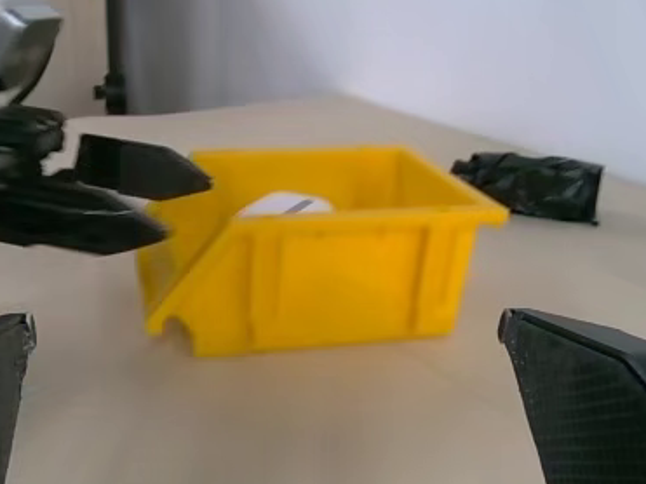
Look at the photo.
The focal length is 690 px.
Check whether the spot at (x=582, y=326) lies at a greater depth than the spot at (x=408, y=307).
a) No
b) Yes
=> a
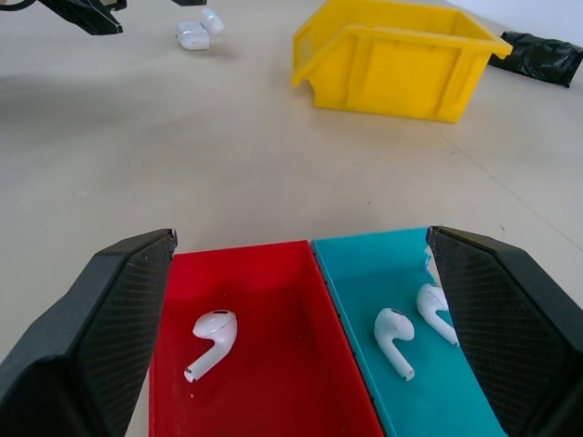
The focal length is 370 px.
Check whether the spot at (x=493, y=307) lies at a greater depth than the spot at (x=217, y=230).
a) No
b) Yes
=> a
